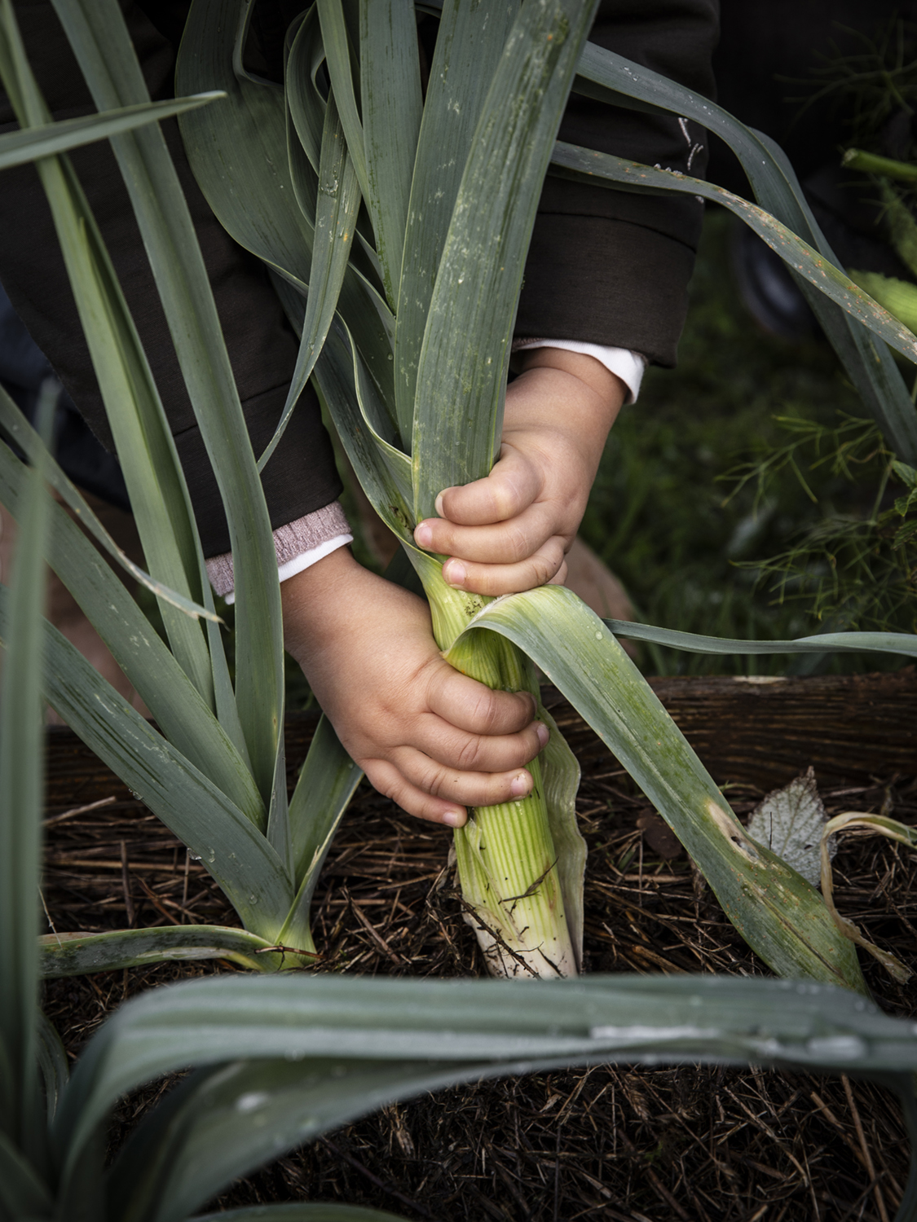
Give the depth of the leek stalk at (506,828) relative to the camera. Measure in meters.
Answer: Approximately 0.388 meters
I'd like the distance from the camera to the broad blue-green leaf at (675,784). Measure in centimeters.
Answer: Approximately 33.1 centimeters
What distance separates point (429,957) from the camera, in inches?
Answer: Approximately 15.8 inches
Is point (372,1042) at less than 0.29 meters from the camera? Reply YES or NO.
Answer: YES
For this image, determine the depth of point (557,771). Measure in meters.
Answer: Approximately 0.402 meters
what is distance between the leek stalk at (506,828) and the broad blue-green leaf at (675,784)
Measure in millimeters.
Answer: Approximately 78 millimeters
